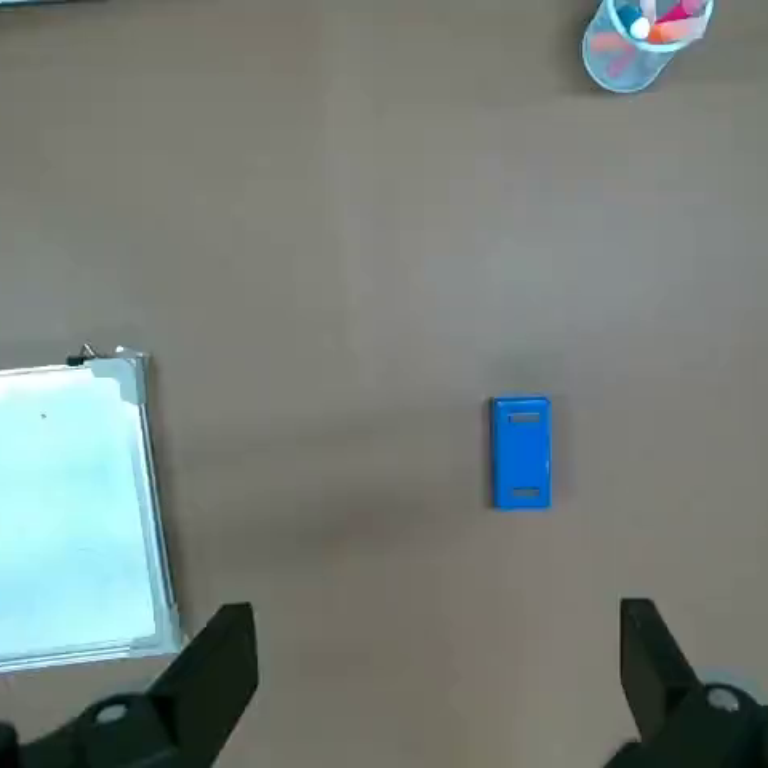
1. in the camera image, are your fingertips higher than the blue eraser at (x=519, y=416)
no
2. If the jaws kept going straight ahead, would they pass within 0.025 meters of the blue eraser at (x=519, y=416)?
no
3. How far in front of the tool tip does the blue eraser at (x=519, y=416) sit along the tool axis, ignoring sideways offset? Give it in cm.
about 43.5 centimeters
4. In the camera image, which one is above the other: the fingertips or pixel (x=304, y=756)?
the fingertips
